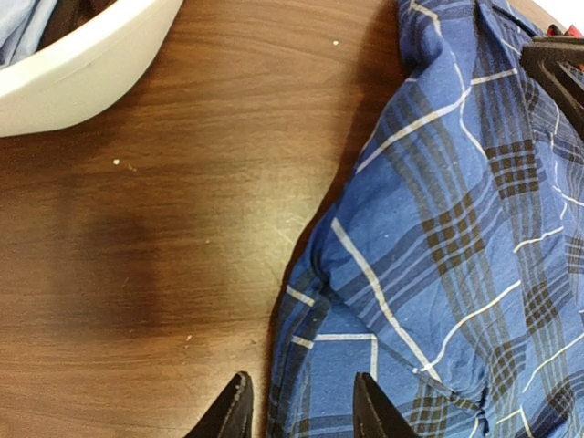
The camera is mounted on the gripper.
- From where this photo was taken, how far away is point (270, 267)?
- 14.7 cm.
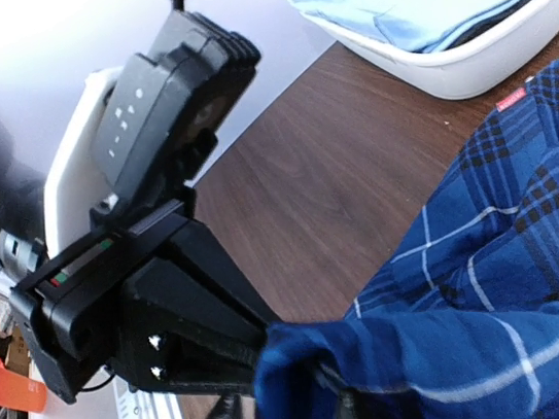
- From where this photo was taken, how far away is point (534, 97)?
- 18.2 cm.
